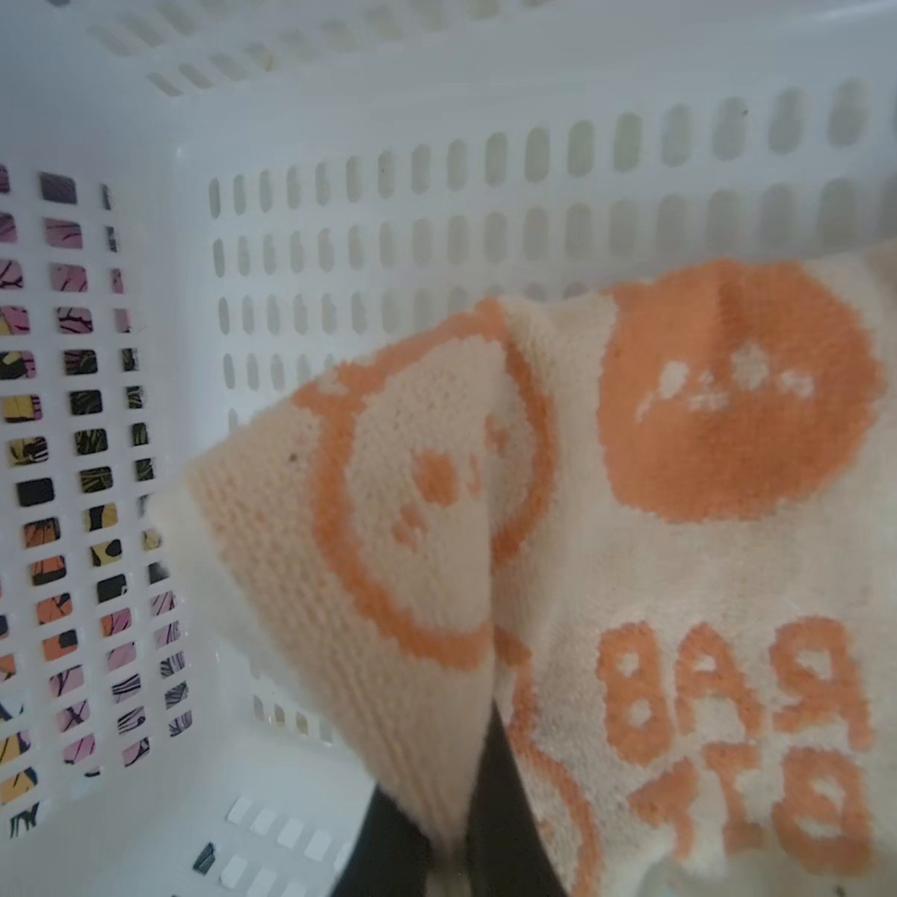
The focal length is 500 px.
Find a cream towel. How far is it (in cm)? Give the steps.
Location: (772, 521)
Edge pixels: (668, 276), (668, 857)
Size in the image = 857 − 276 = 581 px
Real size ≈ 10.3 cm
Depth = focal length × real size ÷ size in the image = 500 × 10.3 ÷ 581 = 8.9 cm
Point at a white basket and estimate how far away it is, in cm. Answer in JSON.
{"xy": [358, 163], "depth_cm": 13.1}
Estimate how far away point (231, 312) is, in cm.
15.5
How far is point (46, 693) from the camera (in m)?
0.142
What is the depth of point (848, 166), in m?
0.095
